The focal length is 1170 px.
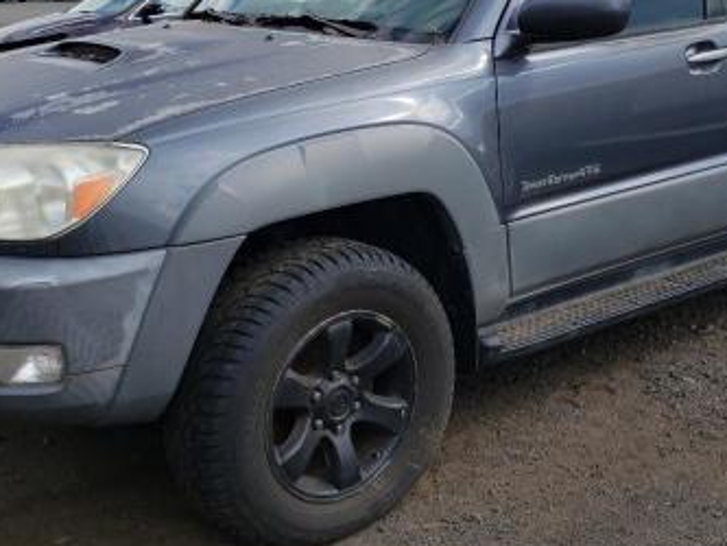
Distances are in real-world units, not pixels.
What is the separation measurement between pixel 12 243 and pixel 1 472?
120cm

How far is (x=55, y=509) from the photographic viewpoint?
11.2 feet

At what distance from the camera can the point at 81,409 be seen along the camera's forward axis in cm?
270

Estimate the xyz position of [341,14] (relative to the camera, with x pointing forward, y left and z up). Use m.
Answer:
(3.61, 0.07, 0.81)

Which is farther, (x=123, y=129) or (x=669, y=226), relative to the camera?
(x=669, y=226)

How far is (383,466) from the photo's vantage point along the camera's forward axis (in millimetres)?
3206

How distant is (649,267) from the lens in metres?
3.86

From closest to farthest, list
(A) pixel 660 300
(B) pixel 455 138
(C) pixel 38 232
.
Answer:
1. (C) pixel 38 232
2. (B) pixel 455 138
3. (A) pixel 660 300

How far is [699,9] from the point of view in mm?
3849

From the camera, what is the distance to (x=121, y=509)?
3.40 meters

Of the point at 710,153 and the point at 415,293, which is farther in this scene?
the point at 710,153

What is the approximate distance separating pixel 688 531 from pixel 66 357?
5.56 feet

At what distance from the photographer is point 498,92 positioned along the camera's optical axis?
3.26 metres

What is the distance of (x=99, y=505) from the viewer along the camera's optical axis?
3.43 metres

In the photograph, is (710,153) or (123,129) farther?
(710,153)

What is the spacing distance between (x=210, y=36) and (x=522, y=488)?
1669 mm

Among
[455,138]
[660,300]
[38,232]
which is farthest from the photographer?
[660,300]

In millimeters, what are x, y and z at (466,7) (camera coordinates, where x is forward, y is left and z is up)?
(3341, -298, 770)

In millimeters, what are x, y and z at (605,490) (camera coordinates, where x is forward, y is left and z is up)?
(3404, -700, -625)

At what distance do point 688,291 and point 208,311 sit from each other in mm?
1778

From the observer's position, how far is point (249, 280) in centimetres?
286

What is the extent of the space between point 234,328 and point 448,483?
100 cm

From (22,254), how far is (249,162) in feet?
1.82
